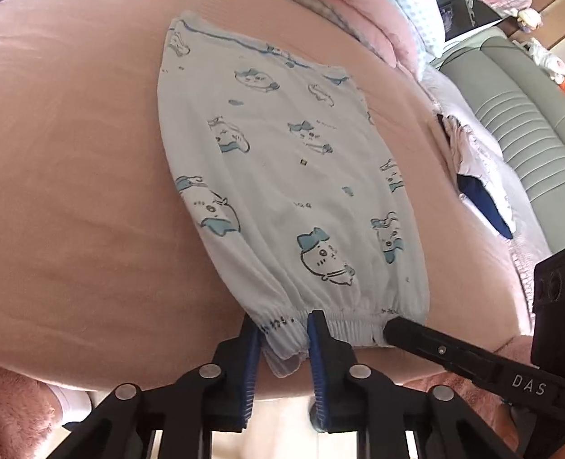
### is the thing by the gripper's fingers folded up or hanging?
lying flat, looks folded lengthwise

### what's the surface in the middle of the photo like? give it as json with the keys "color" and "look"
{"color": "brownish pink", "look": "smooth and plain"}

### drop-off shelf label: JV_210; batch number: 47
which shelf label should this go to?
JV_210

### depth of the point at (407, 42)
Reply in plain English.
The point at (407, 42) appears at a camera distance of 64.5 cm.

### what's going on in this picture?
a black gripper is at the cuffed end of a small white garment printed with blue cartoon faces, lying on a brownish-pink surface with bedding and a green padded seat behind it.

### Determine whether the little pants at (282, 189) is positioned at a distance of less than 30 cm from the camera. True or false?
true

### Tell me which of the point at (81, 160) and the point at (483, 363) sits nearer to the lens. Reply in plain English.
Of the point at (483, 363) and the point at (81, 160), the one nearer the lens is the point at (483, 363).

